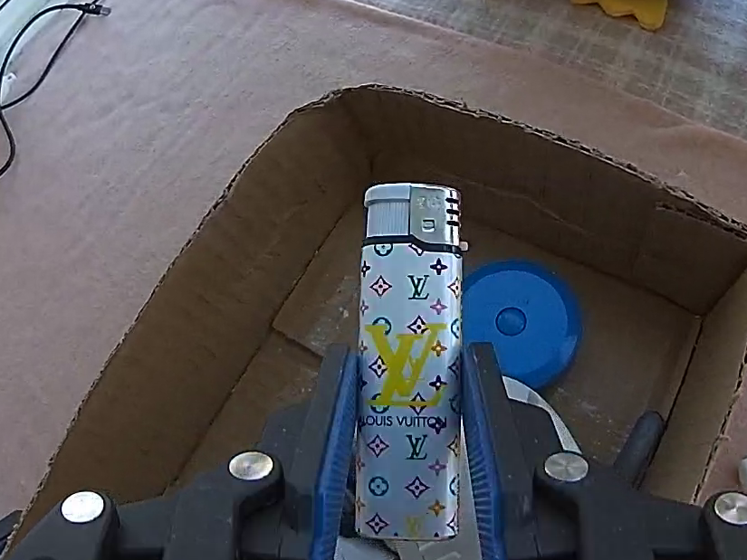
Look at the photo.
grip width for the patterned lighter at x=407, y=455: 2.0 cm.
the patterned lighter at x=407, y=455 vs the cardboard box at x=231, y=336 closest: The patterned lighter.
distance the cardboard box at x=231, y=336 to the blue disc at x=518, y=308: 10.9 cm.
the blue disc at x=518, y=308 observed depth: 18.8 cm.
